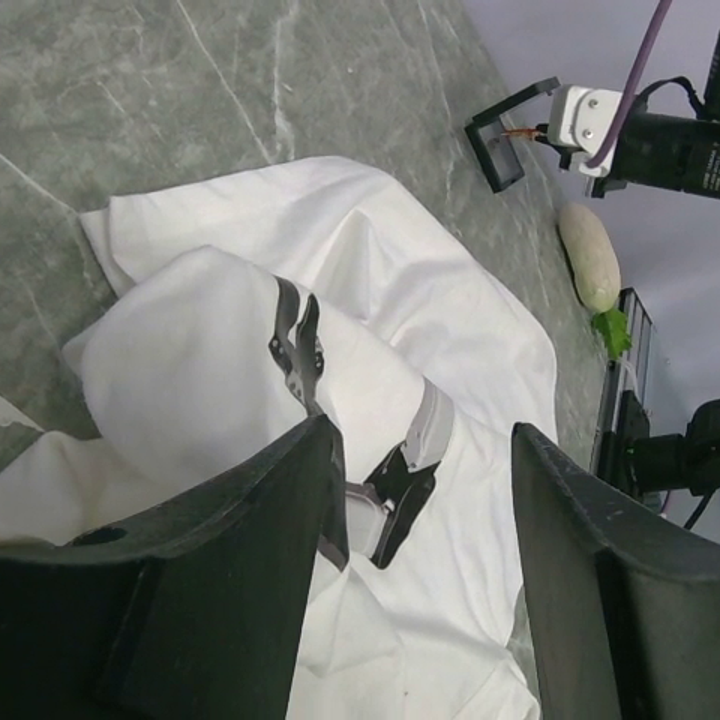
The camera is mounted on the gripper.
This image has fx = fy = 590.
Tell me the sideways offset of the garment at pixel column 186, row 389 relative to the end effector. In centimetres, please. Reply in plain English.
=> The left-right offset of the garment at pixel column 186, row 389 with respect to the end effector is 7.7 centimetres left.
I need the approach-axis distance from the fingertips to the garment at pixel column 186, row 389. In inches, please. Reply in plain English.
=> Along the gripper's pointing direction, the garment at pixel column 186, row 389 lies ahead of the fingertips by 1.2 inches.
